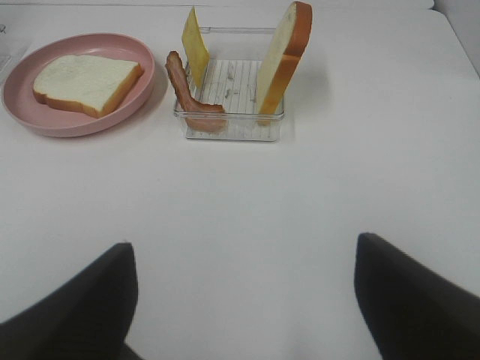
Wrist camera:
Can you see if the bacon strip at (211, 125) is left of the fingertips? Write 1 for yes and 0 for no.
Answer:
1
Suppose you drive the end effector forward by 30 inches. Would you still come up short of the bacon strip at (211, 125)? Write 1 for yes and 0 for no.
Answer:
0
